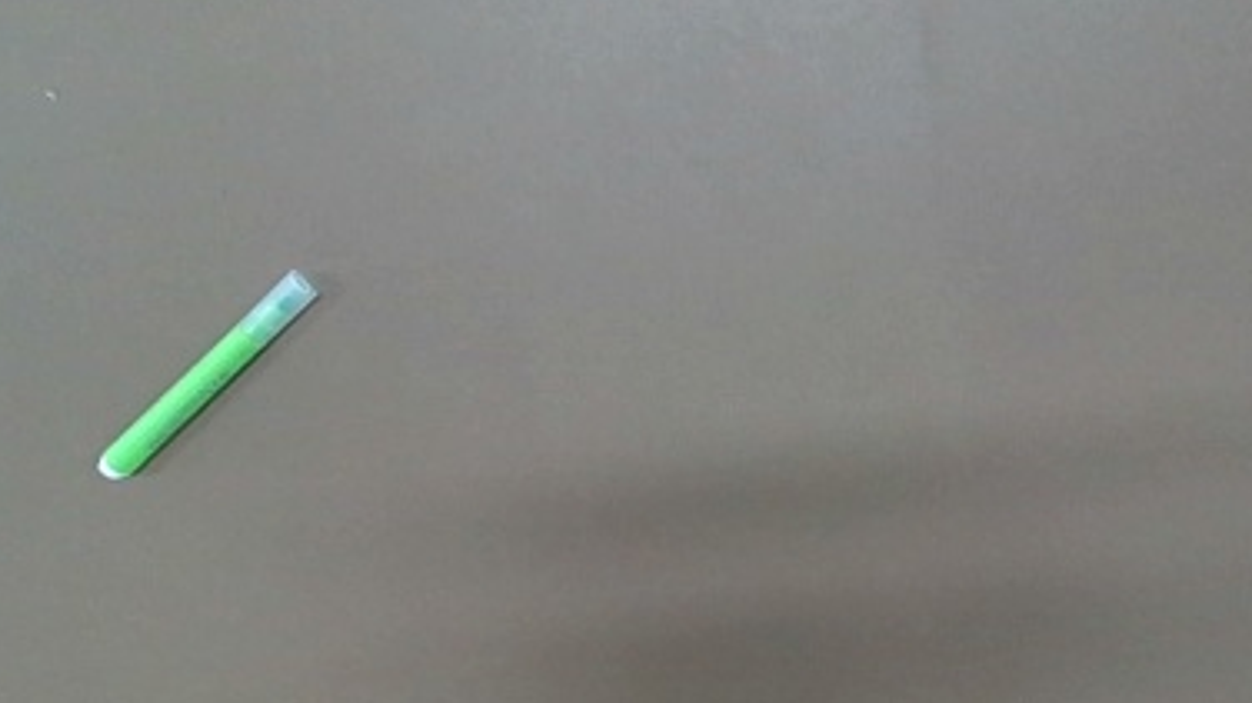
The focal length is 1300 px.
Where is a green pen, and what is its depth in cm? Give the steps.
Position in the image: (291, 298)
Opposite edges: (106, 475), (308, 281)
Size in the image = sqrt((308 - 106)^2 + (475 - 281)^2) = 280 px
Actual size ≈ 13.2 cm
Distance = focal length * actual size / size in the image = 1300 * 13.2 / 280 = 61.3 cm
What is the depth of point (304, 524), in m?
0.599
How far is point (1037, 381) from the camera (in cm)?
57.4
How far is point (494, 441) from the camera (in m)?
0.589
